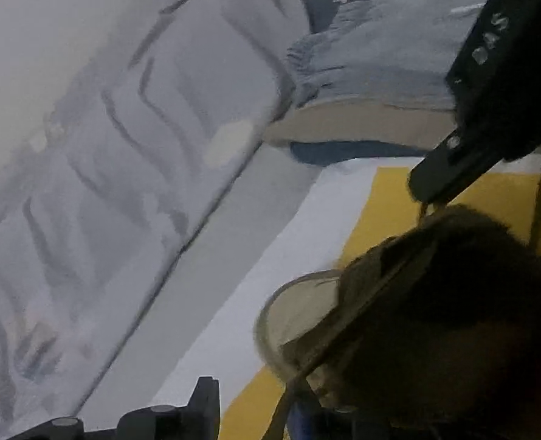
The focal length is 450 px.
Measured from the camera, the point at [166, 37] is 917 mm away.
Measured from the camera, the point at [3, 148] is 1091 mm away.
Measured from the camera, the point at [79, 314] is 638 mm away.
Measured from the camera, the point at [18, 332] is 635 mm away.
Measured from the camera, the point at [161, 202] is 726 mm away.
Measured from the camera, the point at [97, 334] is 565 mm away.
